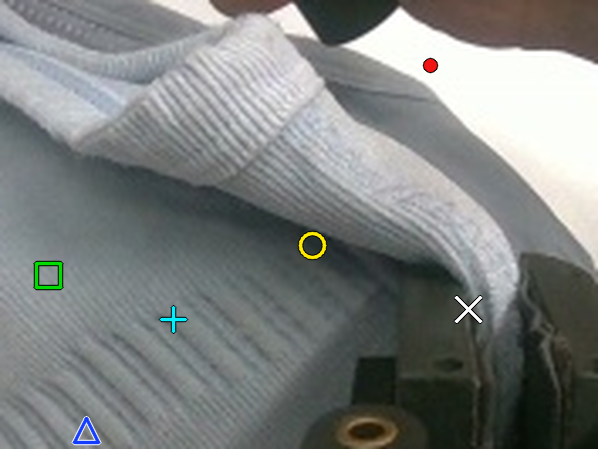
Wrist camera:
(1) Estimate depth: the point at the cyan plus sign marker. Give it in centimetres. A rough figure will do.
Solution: 15
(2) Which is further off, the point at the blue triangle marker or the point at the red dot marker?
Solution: point at the red dot marker
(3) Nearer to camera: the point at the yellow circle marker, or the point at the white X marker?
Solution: point at the white X marker
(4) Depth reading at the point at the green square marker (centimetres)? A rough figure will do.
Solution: 16
